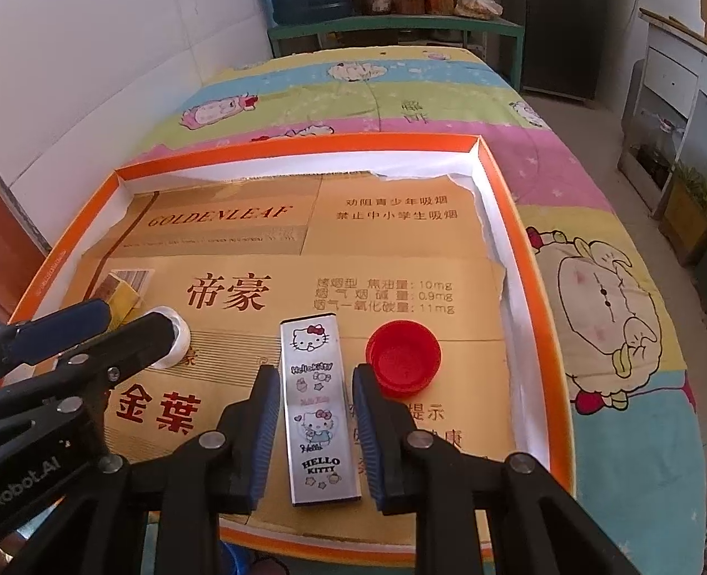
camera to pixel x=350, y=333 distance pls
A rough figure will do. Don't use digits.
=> fifteen centimetres
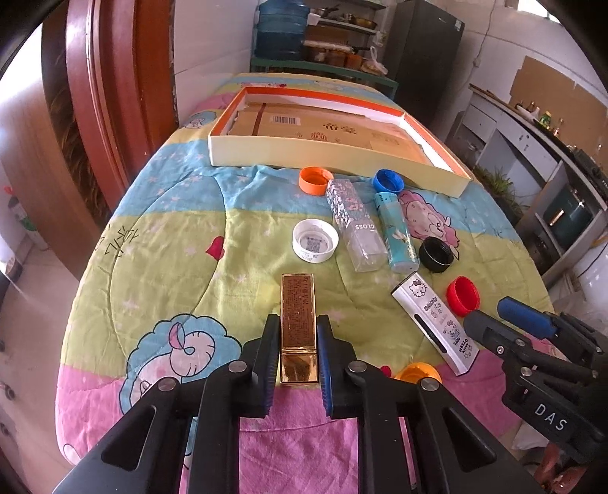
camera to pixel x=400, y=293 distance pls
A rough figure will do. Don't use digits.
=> fourteen centimetres
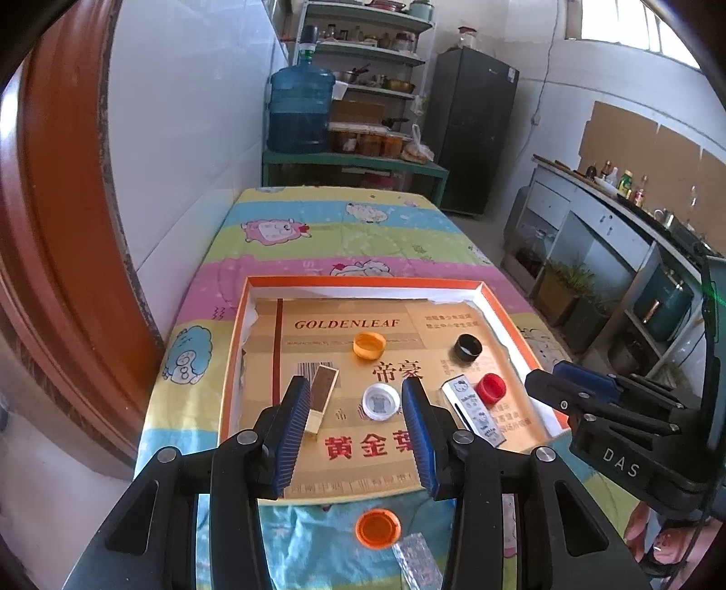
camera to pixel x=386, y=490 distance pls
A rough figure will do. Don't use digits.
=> eighteen centimetres
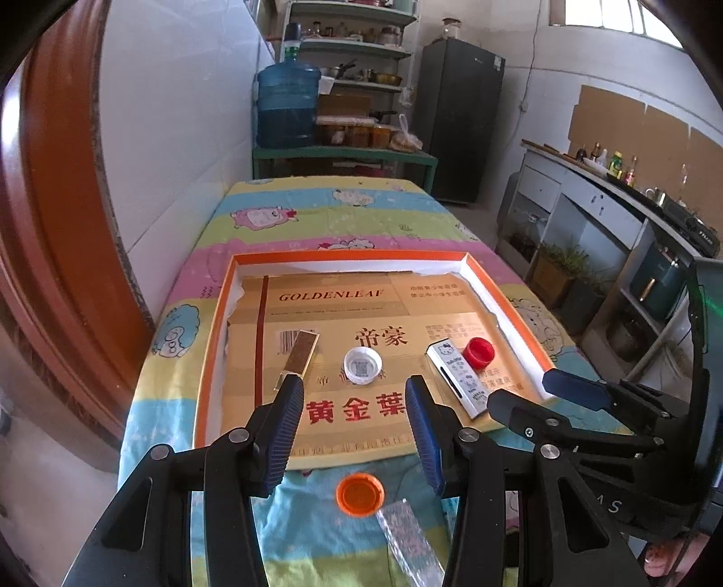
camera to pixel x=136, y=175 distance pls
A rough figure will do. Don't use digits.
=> twenty centimetres
